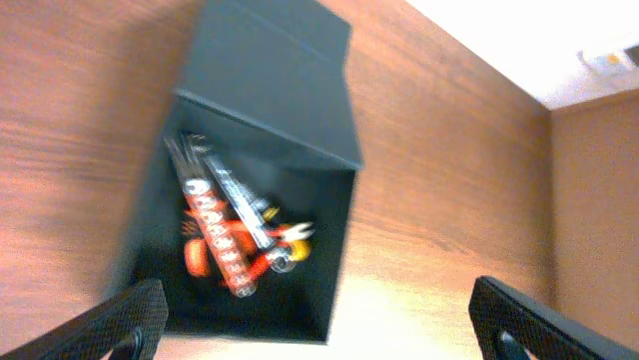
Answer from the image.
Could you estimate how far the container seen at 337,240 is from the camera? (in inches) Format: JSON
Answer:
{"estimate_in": 13.6}
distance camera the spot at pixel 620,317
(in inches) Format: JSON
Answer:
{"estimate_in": 26.7}
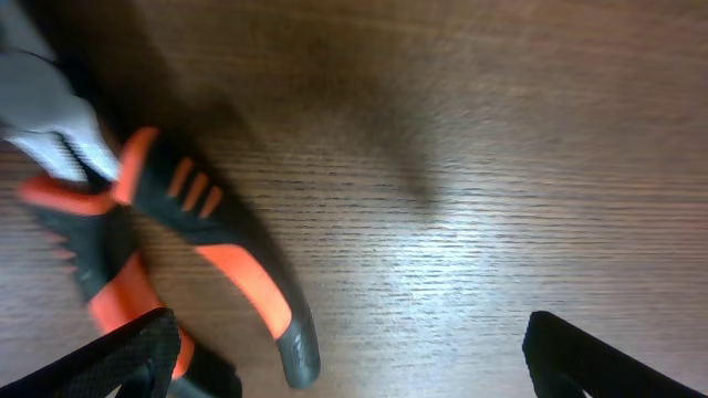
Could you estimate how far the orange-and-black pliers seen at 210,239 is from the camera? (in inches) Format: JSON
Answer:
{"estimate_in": 3.5}
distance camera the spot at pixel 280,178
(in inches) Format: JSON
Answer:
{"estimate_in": 4.1}
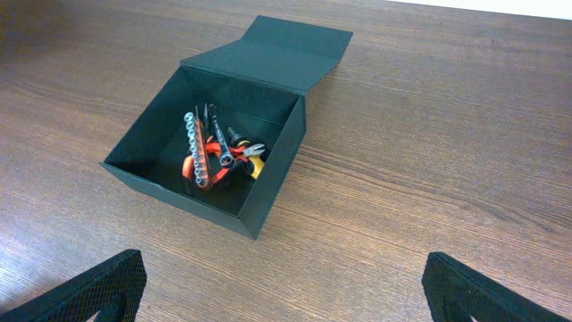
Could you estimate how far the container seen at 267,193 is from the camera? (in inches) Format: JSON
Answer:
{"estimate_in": 14.2}
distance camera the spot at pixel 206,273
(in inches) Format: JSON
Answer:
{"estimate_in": 14.0}
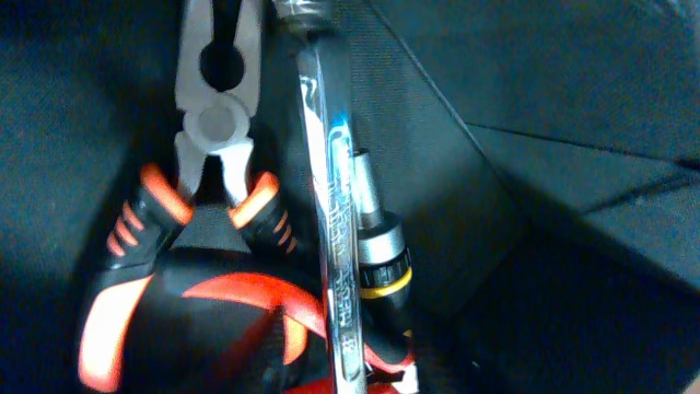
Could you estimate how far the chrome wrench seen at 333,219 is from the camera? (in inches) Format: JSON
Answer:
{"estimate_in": 3.5}
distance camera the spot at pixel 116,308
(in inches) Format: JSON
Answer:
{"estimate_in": 3.7}
